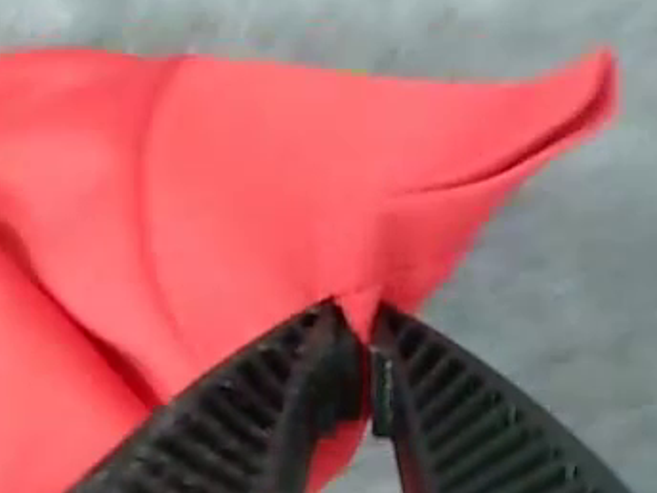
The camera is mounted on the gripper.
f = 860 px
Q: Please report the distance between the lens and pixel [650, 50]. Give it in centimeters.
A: Around 25.6 cm.
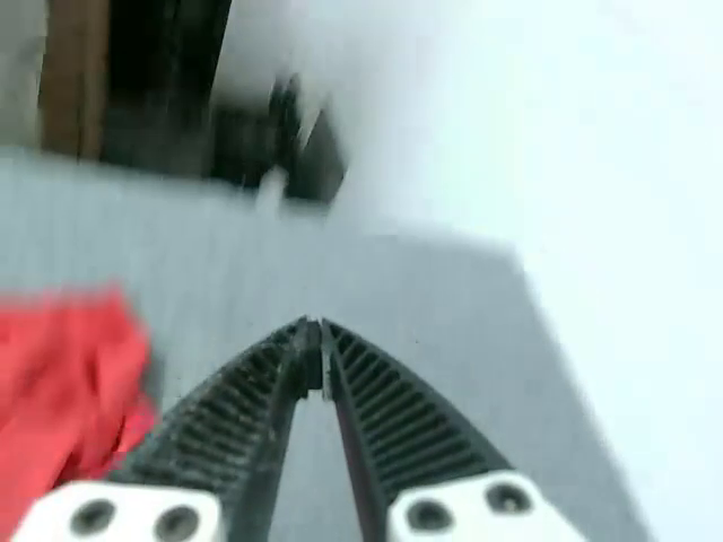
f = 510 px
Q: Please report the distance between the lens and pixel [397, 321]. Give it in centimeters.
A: Around 51.2 cm.
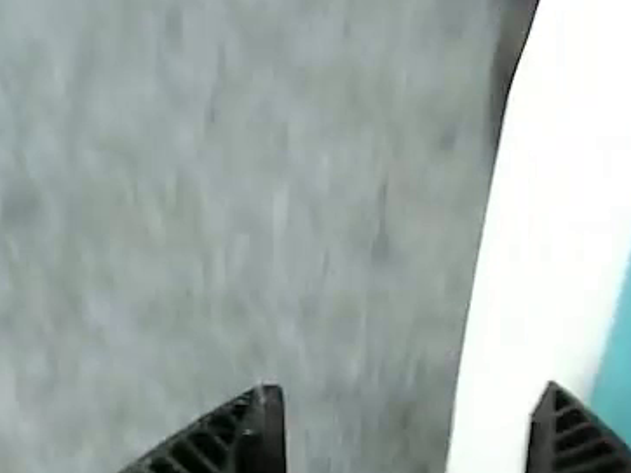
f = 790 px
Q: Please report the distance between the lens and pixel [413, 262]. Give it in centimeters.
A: Around 20.6 cm.
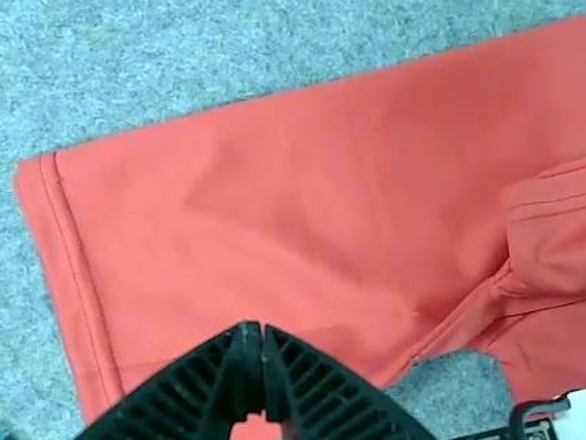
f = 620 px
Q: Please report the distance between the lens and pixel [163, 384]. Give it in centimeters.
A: Around 10.6 cm.
